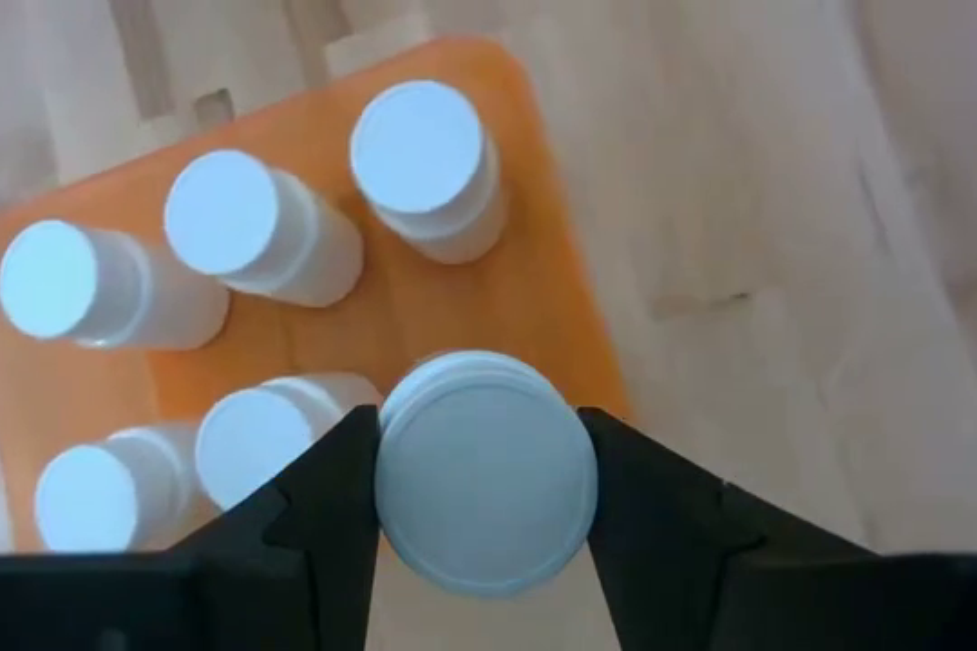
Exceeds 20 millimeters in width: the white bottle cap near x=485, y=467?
yes
